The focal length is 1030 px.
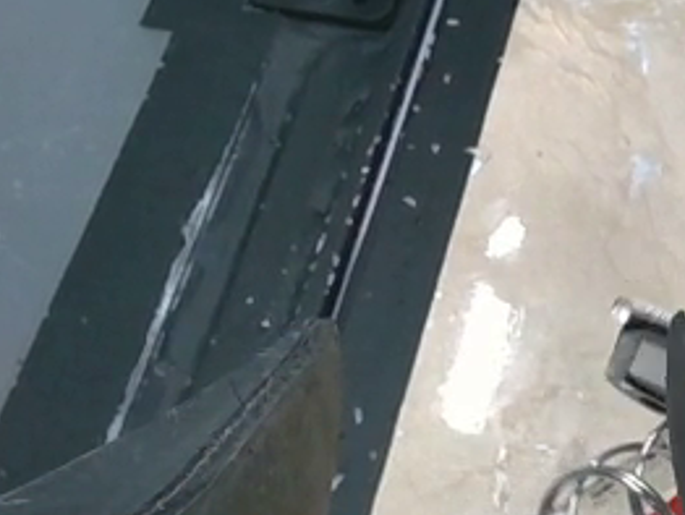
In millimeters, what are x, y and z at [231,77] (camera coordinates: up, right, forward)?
(80, -47, 463)

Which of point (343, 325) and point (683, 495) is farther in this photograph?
point (343, 325)

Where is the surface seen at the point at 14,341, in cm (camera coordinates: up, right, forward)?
(-3.3, -12.8, 43.6)

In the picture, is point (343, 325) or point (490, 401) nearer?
point (490, 401)

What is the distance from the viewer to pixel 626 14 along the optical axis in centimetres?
43.3

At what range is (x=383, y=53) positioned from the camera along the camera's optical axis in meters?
0.452

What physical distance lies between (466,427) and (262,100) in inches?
6.72

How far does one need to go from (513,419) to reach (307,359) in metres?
0.262

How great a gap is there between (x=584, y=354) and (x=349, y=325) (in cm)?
9.3

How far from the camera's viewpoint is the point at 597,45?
43.0 centimetres

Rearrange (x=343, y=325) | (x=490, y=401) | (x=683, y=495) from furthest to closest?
1. (x=343, y=325)
2. (x=490, y=401)
3. (x=683, y=495)

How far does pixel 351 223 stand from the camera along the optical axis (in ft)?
1.396

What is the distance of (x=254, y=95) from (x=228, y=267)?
8.1cm

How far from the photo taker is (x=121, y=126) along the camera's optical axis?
1.530ft

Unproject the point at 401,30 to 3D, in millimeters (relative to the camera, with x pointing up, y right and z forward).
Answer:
(101, 27, 455)

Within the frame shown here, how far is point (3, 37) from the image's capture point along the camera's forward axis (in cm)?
50.4

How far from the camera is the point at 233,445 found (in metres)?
0.099

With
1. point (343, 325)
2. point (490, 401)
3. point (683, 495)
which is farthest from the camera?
point (343, 325)

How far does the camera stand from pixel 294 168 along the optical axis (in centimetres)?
44.0

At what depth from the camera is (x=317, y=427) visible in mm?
136

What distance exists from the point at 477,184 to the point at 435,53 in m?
0.068

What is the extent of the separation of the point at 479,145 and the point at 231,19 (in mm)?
132
